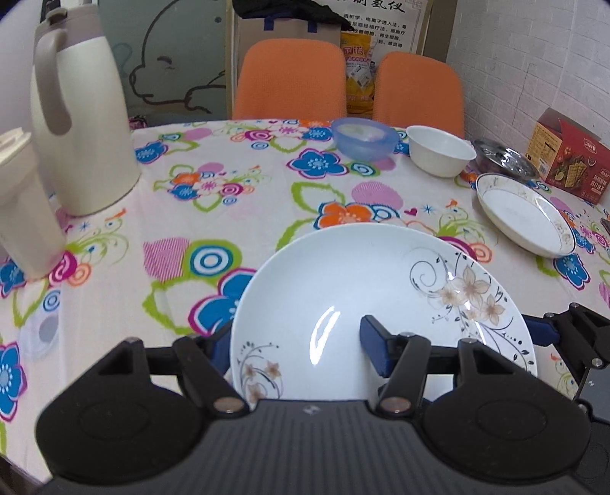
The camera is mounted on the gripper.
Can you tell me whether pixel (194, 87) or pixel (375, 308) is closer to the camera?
Pixel (375, 308).
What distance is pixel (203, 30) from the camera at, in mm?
Roughly 990 mm.
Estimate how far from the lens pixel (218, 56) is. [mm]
Roughly 1110 mm.
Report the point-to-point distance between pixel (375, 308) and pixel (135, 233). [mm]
Roughly 248 mm.
